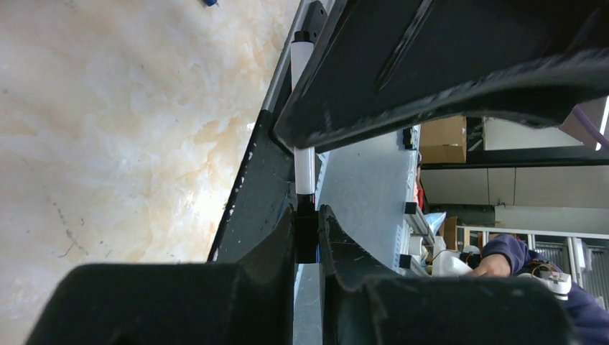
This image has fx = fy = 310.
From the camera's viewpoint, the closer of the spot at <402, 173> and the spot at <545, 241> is the spot at <402, 173>.
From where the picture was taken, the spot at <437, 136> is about 13 feet away.
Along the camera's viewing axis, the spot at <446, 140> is 12 feet out.
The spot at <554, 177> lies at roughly 12 feet from the camera.
